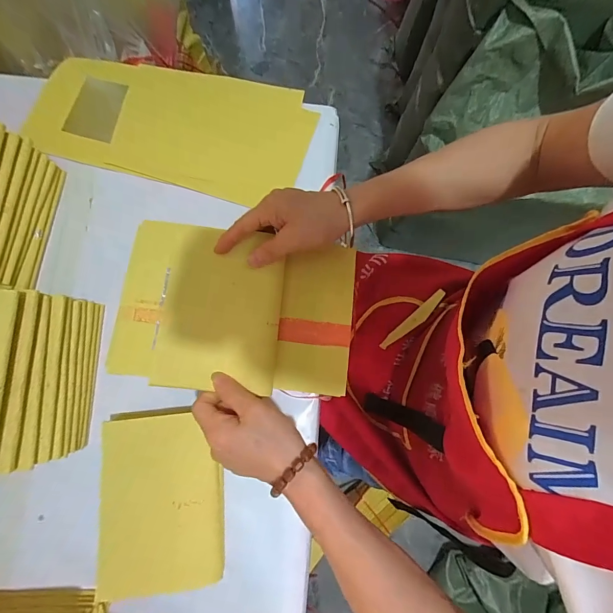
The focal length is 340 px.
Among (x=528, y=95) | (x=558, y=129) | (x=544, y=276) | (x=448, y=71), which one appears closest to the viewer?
(x=544, y=276)

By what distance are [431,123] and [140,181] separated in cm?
71.9

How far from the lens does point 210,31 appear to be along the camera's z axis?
168.0 cm

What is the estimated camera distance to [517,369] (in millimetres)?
198

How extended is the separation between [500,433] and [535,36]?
86.4cm

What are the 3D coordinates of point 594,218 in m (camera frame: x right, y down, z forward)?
(0.183, -0.056, 0.216)

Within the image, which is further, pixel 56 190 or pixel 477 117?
pixel 477 117

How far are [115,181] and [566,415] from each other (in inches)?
20.14

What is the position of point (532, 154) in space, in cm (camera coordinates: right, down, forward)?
(19.7, -13.3, 29.7)

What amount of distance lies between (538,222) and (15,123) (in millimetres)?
884

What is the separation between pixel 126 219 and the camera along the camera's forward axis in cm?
45.6

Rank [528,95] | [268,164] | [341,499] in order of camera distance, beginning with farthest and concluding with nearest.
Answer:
[528,95] → [268,164] → [341,499]

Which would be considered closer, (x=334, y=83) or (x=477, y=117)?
(x=477, y=117)

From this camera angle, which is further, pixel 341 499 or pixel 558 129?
pixel 558 129

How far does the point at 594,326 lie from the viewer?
177 millimetres

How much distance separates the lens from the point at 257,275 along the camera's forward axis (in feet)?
1.087

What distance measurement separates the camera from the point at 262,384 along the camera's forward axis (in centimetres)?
31.7

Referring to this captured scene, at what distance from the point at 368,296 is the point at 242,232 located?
0.763 ft

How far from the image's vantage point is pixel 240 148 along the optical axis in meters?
0.508

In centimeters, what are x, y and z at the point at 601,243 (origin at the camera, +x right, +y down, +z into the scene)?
(16.1, -3.4, 18.5)

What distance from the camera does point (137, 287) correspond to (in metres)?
0.341

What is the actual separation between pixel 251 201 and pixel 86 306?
0.976ft

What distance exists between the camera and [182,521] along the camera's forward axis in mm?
324
